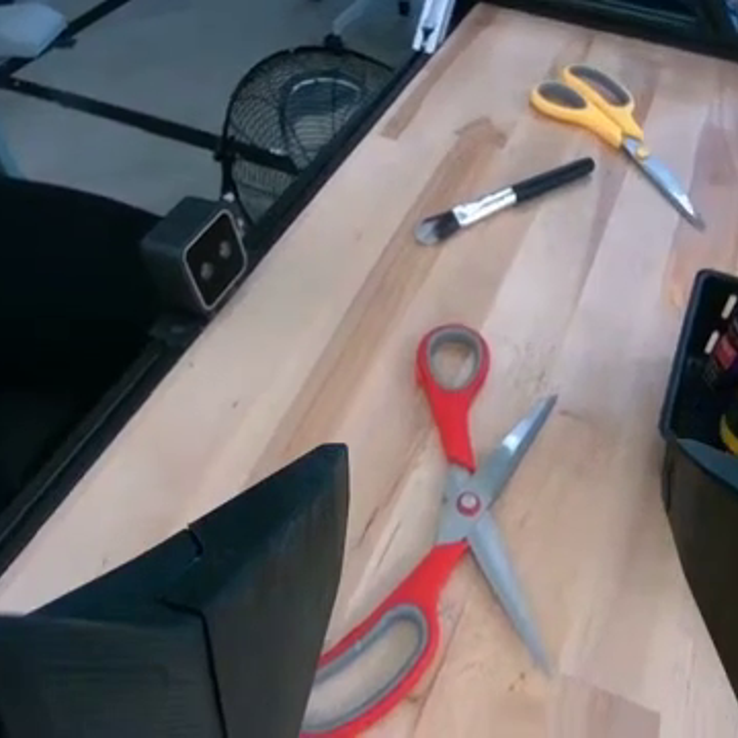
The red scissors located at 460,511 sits 20.1 centimetres from the gripper's fingertips.
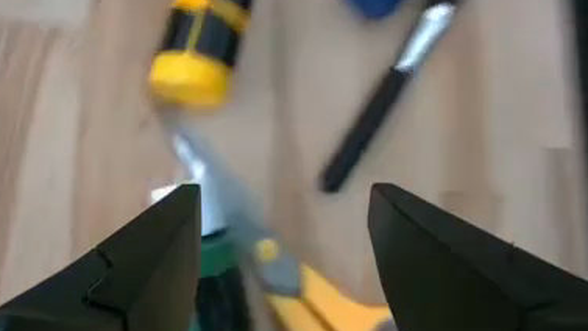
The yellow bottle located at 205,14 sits 11.4 centimetres from the gripper's fingertips.
